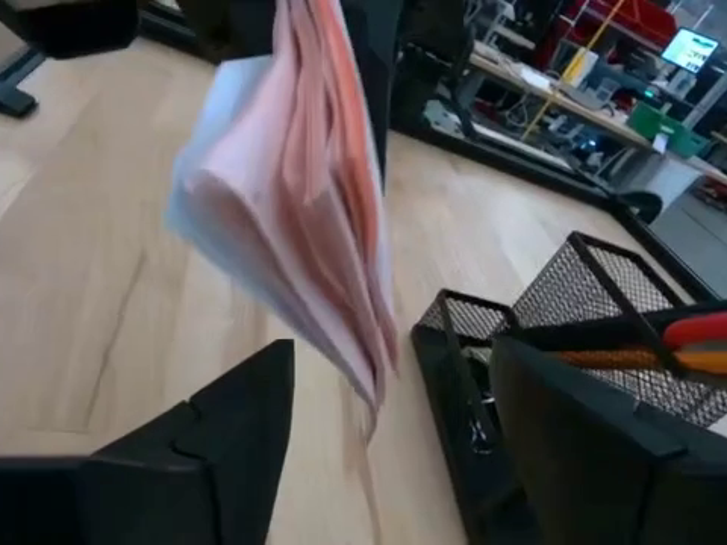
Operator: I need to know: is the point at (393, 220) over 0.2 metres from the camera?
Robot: Yes
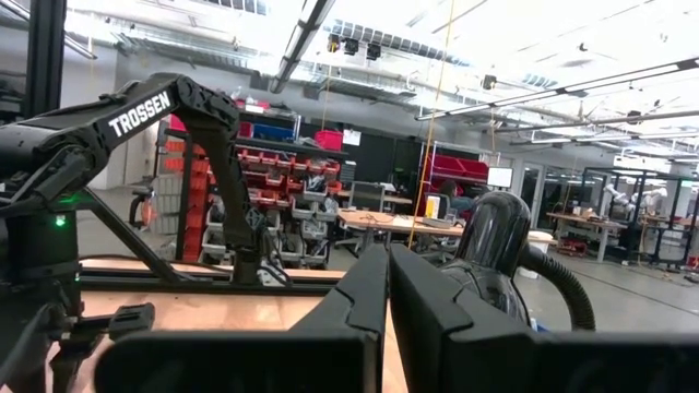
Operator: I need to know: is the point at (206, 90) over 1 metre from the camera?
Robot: No
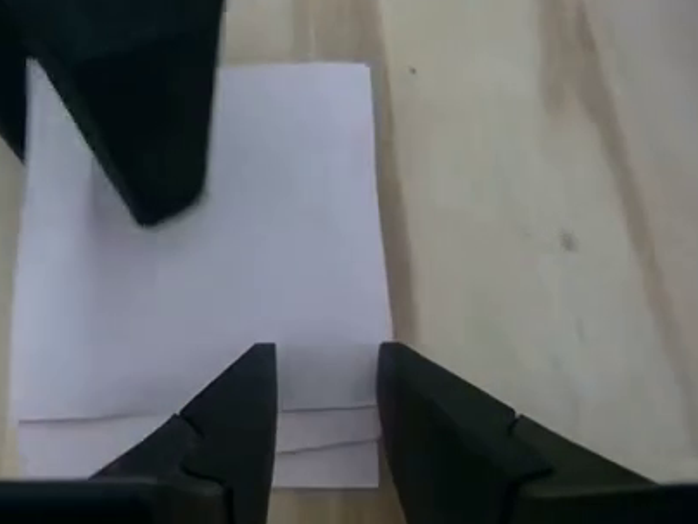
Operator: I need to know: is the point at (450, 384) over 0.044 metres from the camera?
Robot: Yes
